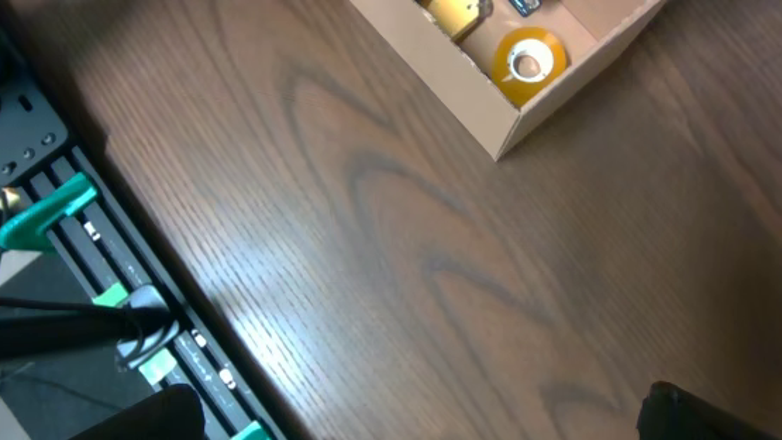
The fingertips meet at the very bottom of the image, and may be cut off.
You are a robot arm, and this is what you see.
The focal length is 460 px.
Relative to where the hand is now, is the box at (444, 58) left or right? Right
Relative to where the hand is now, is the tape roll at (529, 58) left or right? Right
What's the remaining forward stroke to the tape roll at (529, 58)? 31.7 cm
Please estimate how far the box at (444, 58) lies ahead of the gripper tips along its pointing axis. 24.7 cm
